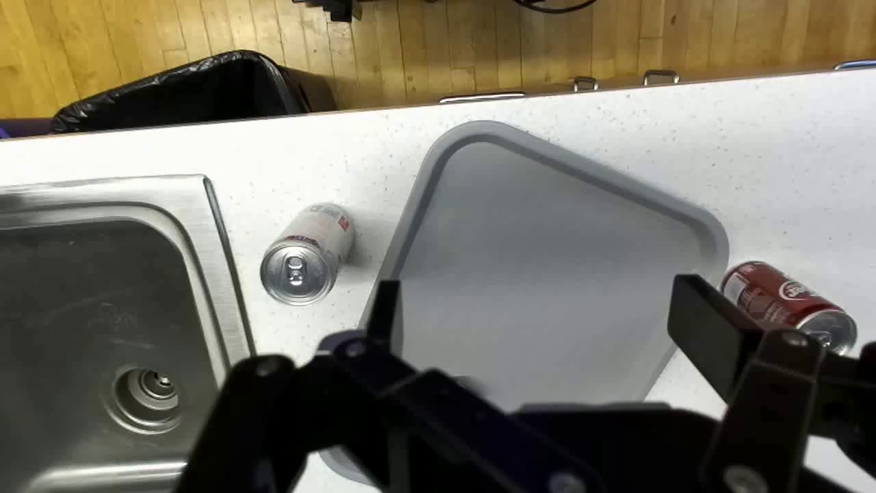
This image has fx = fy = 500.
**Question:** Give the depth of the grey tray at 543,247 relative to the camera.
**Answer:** 48.0 centimetres

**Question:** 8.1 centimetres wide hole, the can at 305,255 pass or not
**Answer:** yes

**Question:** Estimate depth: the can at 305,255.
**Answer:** 37.1 centimetres

